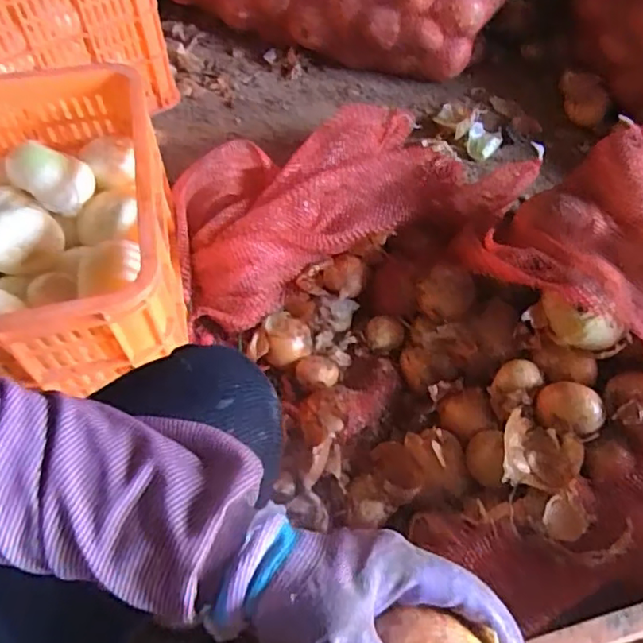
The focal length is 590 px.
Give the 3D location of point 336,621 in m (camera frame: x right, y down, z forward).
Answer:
(0.008, 0.133, 0.284)

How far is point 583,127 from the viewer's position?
105.7 cm

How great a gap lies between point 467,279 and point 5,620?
548 mm

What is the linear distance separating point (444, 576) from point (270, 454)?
0.440ft

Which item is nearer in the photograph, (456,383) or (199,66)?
(456,383)

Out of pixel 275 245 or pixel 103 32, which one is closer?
pixel 275 245

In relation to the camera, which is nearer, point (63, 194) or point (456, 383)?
point (63, 194)

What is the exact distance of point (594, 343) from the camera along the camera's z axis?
643 mm

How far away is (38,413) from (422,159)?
685 mm

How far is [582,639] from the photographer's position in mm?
393

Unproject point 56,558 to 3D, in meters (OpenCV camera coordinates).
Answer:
(-0.129, 0.114, 0.321)

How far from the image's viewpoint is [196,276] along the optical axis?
76.0 cm

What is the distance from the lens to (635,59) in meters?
0.98

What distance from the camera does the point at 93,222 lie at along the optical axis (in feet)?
2.23

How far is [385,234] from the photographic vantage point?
766 mm

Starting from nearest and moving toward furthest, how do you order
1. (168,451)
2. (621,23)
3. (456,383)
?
(168,451), (456,383), (621,23)

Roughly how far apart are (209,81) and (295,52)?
18.0cm

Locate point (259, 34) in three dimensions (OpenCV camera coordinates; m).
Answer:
(-0.120, -0.558, 1.101)

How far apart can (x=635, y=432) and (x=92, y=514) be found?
1.742ft

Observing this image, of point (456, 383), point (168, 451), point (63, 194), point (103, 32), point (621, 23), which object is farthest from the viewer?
point (621, 23)

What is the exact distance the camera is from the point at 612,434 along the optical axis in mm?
625

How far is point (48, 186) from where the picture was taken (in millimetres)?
649

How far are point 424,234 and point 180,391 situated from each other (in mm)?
513
